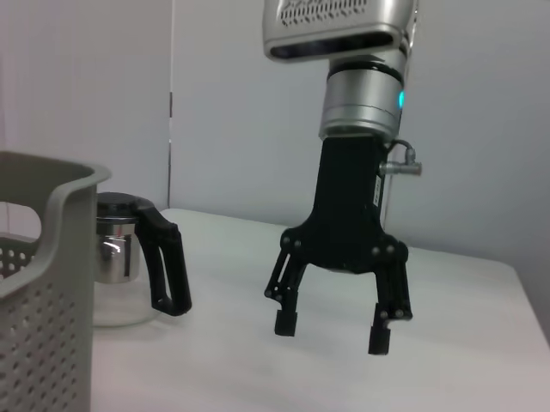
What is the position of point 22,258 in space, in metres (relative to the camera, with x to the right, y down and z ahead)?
(-0.176, 0.036, 0.379)

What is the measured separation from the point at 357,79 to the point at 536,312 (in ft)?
2.23

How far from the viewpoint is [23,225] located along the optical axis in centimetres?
61.0

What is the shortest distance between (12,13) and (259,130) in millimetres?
422

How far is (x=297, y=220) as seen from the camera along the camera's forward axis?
35.86 inches

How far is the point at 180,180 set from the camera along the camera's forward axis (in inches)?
36.78

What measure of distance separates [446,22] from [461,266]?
14.33 inches

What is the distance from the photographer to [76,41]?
65.2cm

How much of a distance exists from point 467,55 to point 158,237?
0.56 meters

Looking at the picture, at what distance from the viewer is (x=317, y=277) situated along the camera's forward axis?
69.5 cm

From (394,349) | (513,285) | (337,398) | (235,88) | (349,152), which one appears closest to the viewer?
(349,152)

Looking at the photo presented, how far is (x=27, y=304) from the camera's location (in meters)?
0.26

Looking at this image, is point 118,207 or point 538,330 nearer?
point 118,207

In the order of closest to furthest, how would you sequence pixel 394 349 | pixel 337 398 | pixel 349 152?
1. pixel 349 152
2. pixel 337 398
3. pixel 394 349

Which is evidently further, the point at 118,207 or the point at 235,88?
the point at 235,88

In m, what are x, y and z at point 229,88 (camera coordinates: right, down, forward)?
(-0.067, -0.201, 0.872)

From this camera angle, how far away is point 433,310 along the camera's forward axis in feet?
2.08

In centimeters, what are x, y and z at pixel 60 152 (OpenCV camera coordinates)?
(-25.8, -7.1, 65.3)

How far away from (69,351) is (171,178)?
0.64 metres

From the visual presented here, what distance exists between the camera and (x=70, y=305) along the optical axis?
30.6cm

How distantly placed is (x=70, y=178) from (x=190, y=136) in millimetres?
569

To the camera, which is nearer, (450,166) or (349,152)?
(349,152)

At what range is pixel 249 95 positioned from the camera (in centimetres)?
86.9
